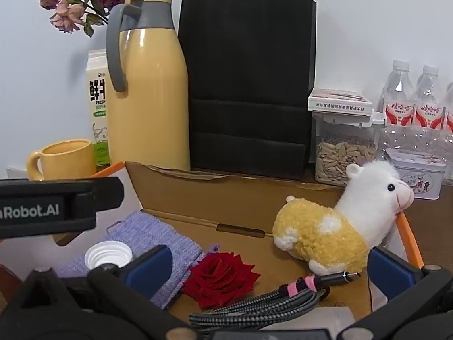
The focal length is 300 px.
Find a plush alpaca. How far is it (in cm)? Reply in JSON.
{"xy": [336, 238], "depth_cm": 24.2}
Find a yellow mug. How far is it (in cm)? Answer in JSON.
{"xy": [65, 159], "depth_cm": 37.4}
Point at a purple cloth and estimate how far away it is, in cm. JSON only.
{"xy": [139, 230], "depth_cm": 26.5}
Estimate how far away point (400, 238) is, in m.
0.234
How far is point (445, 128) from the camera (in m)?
0.495
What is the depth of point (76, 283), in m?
0.075
